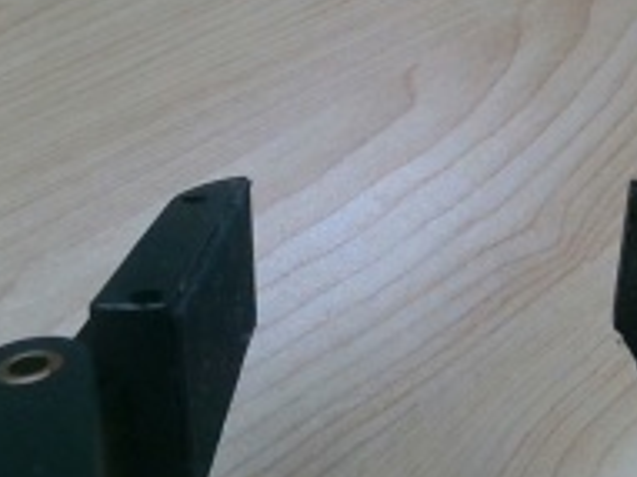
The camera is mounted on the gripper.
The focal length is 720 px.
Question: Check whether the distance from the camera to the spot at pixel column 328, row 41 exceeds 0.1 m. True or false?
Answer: True

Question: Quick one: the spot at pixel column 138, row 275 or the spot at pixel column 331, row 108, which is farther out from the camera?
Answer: spot at pixel column 331, row 108

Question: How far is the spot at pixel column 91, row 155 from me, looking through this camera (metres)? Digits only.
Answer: 0.205

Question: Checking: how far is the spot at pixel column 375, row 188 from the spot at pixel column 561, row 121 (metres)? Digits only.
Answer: 0.068

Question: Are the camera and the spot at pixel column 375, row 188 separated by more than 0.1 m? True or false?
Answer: True

